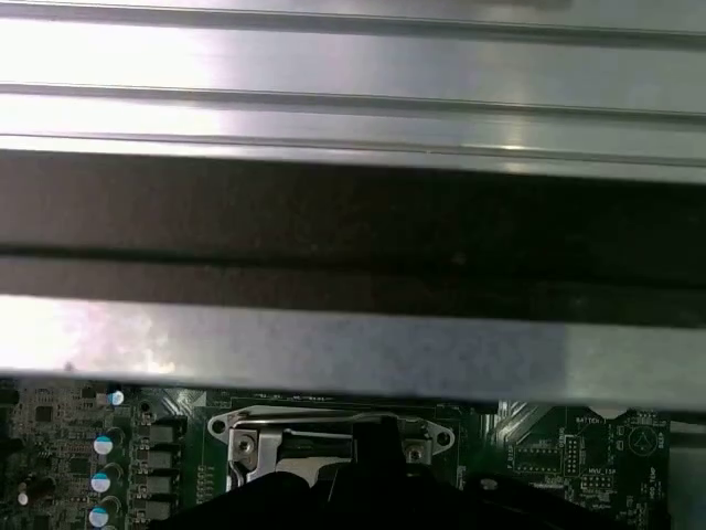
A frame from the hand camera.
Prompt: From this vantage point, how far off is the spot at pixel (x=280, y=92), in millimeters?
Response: Around 211 mm

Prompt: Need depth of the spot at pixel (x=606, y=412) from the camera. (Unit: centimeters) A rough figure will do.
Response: Around 18 cm

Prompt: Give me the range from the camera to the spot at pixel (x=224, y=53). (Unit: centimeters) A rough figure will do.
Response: Around 21 cm

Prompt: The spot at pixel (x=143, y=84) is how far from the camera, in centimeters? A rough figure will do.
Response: Around 21 cm

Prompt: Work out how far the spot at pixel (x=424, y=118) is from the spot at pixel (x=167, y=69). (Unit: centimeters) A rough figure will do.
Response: Around 13 cm

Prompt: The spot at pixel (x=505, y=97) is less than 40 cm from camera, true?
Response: Yep

